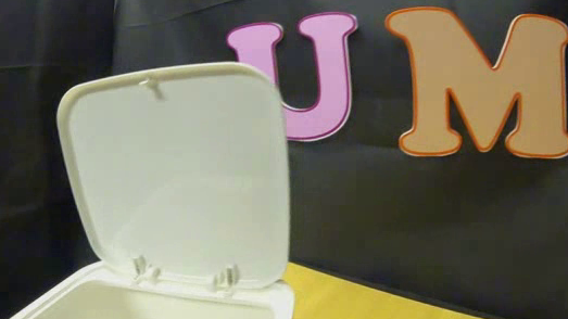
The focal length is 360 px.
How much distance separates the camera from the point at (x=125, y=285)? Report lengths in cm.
27.6 centimetres
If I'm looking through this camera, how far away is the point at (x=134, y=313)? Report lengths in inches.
11.1 inches
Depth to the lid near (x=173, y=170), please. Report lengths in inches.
10.3 inches
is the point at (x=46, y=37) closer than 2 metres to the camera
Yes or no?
yes
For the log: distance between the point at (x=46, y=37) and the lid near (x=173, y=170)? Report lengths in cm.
94.0 centimetres
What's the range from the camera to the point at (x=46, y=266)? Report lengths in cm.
95.6 centimetres
